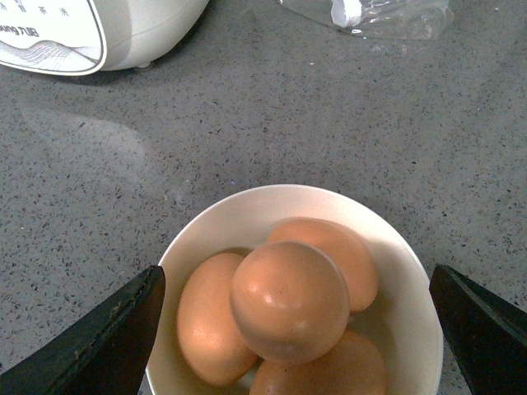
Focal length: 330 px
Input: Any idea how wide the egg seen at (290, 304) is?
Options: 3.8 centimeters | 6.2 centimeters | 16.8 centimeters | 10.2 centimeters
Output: 3.8 centimeters
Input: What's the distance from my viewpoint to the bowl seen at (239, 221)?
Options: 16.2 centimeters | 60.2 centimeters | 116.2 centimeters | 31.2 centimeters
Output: 16.2 centimeters
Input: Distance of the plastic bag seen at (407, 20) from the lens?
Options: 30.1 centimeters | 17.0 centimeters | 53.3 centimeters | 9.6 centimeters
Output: 30.1 centimeters
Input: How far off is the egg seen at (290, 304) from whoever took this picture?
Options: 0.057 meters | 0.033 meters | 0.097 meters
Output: 0.097 meters
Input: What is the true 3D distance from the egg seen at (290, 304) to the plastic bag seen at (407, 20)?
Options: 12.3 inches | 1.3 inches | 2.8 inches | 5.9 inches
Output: 12.3 inches
